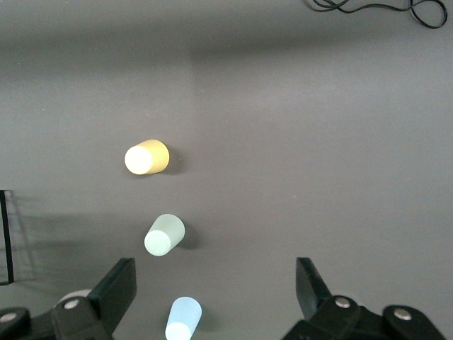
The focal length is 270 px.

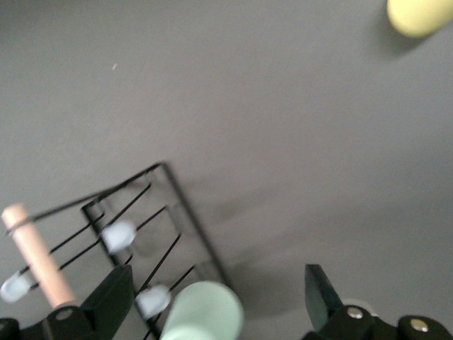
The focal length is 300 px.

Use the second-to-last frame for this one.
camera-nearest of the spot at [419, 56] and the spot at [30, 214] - the spot at [419, 56]
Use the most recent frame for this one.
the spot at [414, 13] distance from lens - 309 millimetres
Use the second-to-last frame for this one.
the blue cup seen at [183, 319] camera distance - 602 millimetres
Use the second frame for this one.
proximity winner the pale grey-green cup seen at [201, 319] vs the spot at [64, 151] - the pale grey-green cup seen at [201, 319]
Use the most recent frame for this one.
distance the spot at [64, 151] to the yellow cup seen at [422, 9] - 457 millimetres
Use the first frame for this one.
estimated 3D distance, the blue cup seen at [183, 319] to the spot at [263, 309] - 192 millimetres
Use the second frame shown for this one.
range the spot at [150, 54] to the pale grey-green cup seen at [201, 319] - 311 millimetres
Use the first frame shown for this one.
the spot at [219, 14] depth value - 568 millimetres
